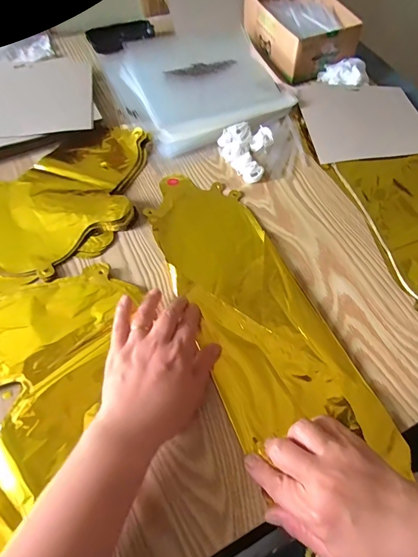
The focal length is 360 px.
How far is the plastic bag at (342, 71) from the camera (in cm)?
59.3
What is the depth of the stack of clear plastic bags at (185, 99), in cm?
56.8
